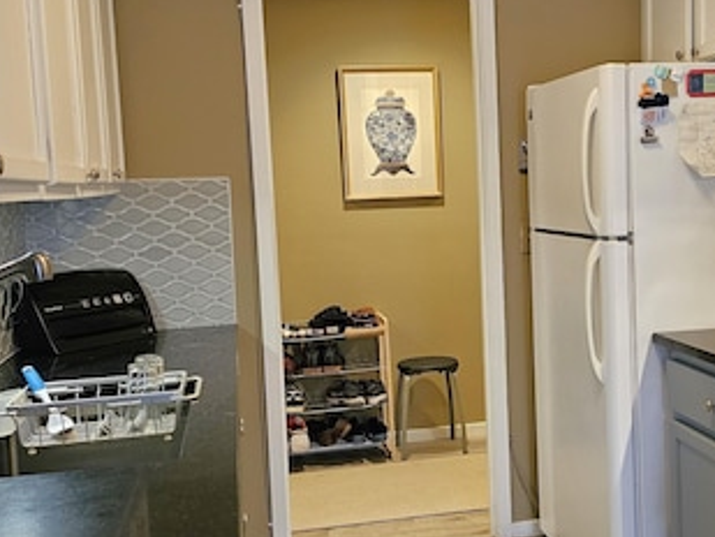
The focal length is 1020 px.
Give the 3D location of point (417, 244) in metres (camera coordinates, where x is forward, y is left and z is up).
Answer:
(5.29, -0.32, 0.13)

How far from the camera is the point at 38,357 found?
3.25 m

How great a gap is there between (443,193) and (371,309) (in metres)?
0.70

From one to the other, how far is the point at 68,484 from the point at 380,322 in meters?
3.39

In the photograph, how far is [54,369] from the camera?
2998mm

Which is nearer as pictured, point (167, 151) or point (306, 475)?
point (167, 151)

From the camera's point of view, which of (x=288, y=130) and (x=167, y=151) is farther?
(x=288, y=130)

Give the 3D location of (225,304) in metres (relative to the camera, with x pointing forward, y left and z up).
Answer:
(3.64, 0.45, -0.13)

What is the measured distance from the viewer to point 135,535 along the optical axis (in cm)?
146

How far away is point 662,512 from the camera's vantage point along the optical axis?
2.93m

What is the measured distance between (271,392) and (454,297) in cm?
187

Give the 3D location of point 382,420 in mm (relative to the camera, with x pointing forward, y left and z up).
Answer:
(5154, -135, -766)

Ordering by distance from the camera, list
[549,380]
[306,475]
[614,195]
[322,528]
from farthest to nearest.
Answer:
[306,475] > [322,528] > [549,380] > [614,195]

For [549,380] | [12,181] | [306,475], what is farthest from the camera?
[306,475]

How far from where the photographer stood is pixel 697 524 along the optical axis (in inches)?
107

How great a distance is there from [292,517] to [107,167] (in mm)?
1837

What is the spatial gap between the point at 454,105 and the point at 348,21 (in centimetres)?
68

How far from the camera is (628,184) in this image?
2.85 meters

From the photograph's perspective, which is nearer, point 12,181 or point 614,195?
point 12,181

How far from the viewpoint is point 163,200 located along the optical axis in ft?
11.8

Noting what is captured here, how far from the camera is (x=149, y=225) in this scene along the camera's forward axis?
11.8 ft

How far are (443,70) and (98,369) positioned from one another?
2.86 meters

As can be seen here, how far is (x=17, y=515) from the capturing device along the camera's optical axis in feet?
5.25
